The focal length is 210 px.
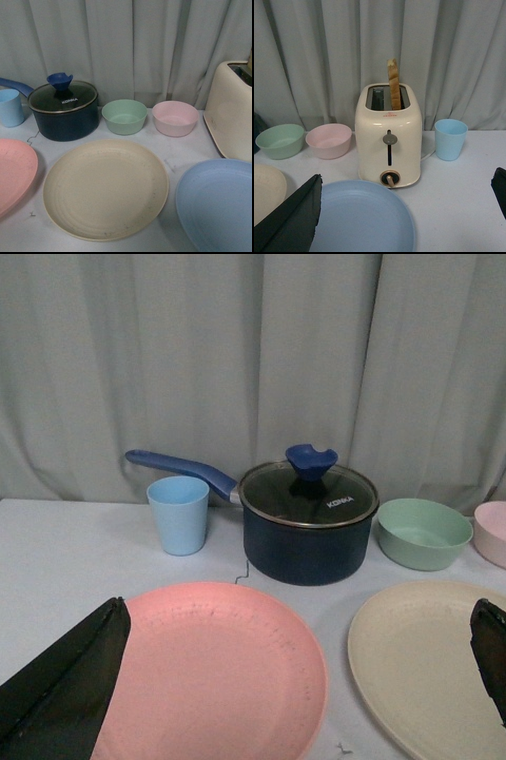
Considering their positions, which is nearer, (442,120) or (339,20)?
(339,20)

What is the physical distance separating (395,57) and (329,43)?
0.16m

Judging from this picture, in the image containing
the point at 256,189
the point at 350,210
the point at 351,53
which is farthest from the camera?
the point at 351,53

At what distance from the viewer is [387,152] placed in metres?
0.38

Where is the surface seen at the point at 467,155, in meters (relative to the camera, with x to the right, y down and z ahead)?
(0.223, 0.076, 0.529)

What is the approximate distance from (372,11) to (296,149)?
379 millimetres

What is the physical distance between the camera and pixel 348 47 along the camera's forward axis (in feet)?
1.60

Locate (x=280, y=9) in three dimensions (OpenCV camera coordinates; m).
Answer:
(-0.220, -0.258, 0.464)

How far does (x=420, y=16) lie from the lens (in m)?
0.45

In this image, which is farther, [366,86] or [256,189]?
[366,86]

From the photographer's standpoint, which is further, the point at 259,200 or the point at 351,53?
the point at 351,53

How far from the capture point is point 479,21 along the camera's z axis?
44.4 cm

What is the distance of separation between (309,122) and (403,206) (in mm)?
387

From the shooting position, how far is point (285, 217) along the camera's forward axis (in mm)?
72

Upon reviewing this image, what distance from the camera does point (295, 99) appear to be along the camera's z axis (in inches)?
22.75

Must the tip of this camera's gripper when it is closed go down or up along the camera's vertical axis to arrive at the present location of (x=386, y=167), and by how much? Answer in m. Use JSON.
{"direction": "down", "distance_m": 0.056}

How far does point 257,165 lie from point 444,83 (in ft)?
1.62

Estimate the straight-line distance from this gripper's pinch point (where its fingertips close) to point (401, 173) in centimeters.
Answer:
31.7

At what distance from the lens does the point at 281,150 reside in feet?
1.70

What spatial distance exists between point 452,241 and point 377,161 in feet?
0.60

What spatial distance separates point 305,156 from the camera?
54.5 cm

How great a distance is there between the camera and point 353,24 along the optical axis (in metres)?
0.47

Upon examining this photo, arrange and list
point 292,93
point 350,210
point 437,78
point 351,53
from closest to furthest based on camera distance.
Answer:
point 350,210
point 351,53
point 437,78
point 292,93

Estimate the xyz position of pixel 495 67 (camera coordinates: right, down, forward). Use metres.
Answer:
(0.284, -0.144, 0.509)

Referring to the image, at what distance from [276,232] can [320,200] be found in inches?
1.27

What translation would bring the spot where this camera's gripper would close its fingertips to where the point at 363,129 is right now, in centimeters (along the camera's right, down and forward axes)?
(-3.8, -1.8, 27.1)

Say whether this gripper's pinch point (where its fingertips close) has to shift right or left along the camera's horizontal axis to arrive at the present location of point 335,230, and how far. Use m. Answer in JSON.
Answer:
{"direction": "left", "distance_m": 0.085}
